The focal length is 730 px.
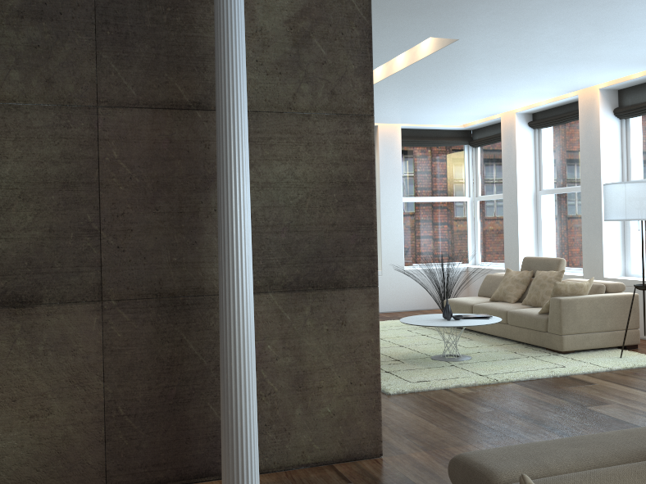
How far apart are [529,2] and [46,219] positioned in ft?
12.3

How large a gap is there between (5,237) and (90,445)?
3.72ft

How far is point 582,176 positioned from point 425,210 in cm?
342

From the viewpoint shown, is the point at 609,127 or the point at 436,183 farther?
the point at 436,183

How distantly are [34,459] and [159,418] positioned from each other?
62 centimetres

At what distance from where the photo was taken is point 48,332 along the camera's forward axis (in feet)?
12.2

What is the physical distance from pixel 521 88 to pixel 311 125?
5.29 metres

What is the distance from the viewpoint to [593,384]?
6.01 m

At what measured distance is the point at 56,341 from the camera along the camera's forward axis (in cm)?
372

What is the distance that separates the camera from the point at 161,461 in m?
3.88

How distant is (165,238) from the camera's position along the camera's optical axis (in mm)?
3878

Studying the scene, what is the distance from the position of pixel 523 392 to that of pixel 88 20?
13.7 feet

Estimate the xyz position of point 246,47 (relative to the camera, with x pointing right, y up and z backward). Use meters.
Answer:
(-0.42, 1.08, -4.00)

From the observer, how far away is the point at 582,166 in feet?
30.1

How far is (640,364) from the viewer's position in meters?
6.66

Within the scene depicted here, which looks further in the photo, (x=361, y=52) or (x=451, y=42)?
(x=451, y=42)

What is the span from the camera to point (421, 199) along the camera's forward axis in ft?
39.9

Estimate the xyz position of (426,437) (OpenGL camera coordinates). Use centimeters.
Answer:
(66, -125, -464)

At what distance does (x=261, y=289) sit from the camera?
404 cm

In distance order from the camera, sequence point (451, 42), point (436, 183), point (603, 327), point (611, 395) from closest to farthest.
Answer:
point (611, 395), point (451, 42), point (603, 327), point (436, 183)

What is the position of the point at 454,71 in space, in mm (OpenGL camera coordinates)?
(1401, 1815, -7665)

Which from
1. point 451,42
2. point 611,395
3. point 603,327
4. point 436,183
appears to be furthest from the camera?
point 436,183

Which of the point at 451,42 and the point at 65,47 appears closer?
the point at 65,47
